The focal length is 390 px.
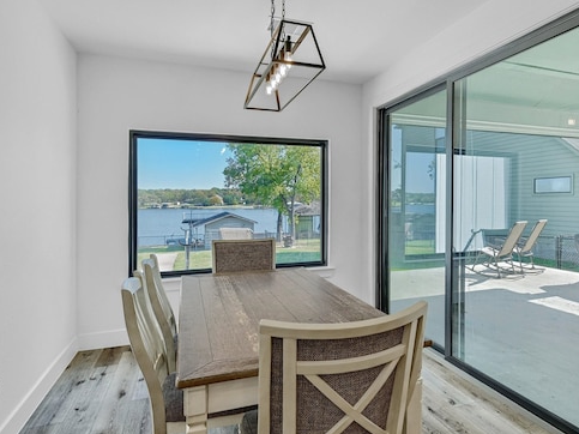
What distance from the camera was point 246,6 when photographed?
2.59 meters

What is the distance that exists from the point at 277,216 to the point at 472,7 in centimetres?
258

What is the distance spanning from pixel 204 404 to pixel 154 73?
10.6ft

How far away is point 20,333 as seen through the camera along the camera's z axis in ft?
7.81

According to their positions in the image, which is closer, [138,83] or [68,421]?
[68,421]

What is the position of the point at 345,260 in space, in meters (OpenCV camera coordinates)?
(0.64, 0.48, 4.30)

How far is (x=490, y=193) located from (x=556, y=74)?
32.8 inches

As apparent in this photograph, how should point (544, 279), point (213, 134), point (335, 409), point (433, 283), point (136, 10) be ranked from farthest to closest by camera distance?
1. point (213, 134)
2. point (433, 283)
3. point (136, 10)
4. point (544, 279)
5. point (335, 409)

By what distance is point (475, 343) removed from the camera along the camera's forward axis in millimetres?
2714

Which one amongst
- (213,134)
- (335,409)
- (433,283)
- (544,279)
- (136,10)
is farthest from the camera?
(213,134)

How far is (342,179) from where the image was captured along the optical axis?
424 centimetres

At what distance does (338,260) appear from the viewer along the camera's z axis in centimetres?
428

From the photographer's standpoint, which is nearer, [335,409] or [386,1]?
[335,409]

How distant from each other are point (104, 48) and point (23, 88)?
120 centimetres

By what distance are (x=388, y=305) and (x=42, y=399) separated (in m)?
2.94

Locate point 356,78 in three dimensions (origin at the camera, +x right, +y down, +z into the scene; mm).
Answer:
(729, -1488, 4057)

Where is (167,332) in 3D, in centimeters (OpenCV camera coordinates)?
(-64, 61, 214)

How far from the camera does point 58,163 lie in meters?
3.05

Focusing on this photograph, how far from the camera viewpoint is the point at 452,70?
2802 mm

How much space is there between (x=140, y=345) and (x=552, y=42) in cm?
257

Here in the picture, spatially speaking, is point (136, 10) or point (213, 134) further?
point (213, 134)

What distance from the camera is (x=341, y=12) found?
2655mm

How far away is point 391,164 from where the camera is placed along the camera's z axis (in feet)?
12.8
